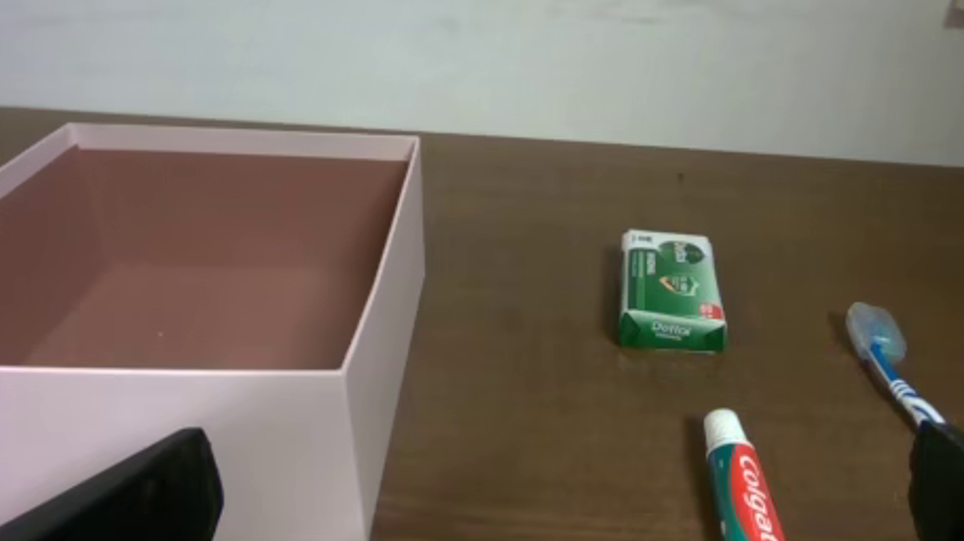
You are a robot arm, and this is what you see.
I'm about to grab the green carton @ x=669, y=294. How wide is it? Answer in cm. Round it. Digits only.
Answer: 5
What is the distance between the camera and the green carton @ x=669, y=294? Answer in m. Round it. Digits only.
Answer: 0.38
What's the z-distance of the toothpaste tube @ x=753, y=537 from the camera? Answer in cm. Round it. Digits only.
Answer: 26
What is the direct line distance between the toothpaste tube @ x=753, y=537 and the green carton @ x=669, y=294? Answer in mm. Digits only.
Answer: 145
